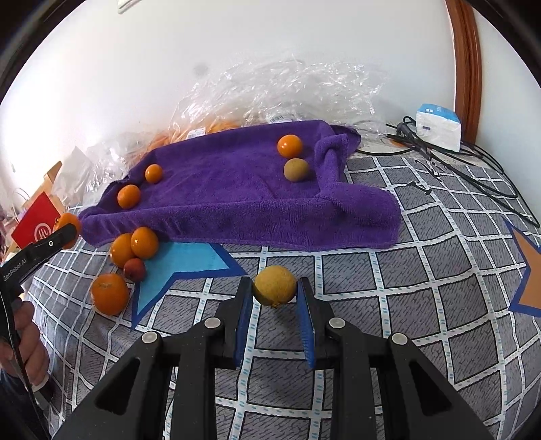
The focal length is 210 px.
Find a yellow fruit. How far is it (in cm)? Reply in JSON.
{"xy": [275, 284], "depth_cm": 10.8}
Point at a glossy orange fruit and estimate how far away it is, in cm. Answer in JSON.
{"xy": [110, 290], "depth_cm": 13.0}
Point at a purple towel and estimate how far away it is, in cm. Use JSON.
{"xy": [224, 188], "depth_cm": 23.6}
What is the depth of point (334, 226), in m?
0.147
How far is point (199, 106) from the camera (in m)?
0.372
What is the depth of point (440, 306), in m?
0.099
